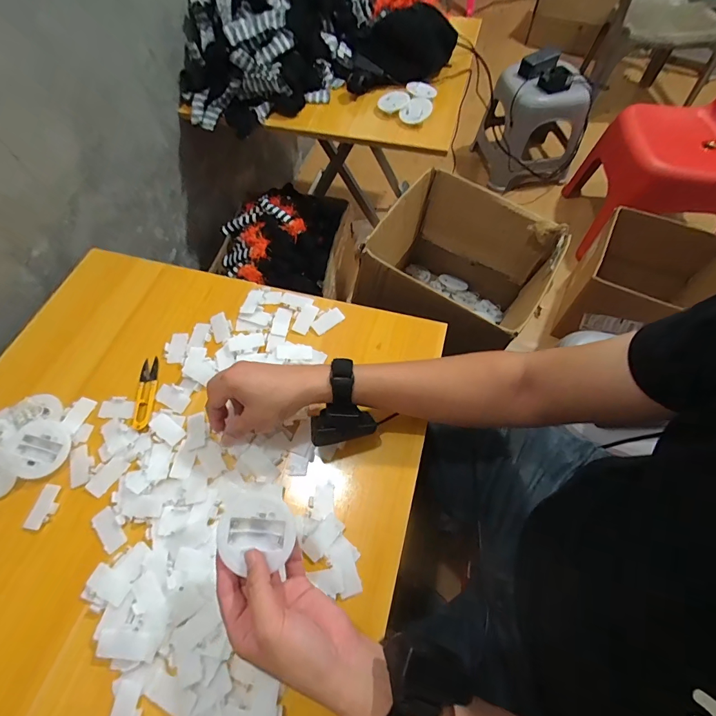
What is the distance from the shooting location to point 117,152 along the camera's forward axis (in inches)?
28.29

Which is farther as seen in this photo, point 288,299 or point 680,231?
point 680,231

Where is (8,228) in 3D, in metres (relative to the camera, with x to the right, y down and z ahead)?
(-0.514, -0.190, 0.565)

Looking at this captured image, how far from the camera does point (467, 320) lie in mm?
592

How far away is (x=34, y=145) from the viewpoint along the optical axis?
1.897 ft

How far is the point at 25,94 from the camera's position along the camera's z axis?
55.1 centimetres

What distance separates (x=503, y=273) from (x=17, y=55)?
0.846 m

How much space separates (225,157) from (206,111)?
0.230m

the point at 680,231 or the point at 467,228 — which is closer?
the point at 467,228

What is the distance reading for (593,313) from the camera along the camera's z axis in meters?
0.965

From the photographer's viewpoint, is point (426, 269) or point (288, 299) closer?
point (288, 299)

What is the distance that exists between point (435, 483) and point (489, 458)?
0.078 meters

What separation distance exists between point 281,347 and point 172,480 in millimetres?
207

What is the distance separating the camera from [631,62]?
67.64 inches

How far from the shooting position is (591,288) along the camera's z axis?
92.2 cm

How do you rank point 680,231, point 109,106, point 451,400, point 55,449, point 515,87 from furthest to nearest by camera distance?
point 515,87
point 680,231
point 109,106
point 55,449
point 451,400

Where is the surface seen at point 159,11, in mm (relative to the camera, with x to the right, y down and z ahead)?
(-379, -661, 735)

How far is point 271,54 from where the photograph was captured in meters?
0.782

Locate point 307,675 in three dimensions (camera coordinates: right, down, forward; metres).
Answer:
(-0.036, 0.228, 0.277)

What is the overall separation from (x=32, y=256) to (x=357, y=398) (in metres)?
0.579

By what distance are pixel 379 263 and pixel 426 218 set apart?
0.276 metres

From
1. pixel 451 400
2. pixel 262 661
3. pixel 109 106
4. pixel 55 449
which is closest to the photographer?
pixel 262 661

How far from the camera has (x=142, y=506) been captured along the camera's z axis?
43.3 centimetres
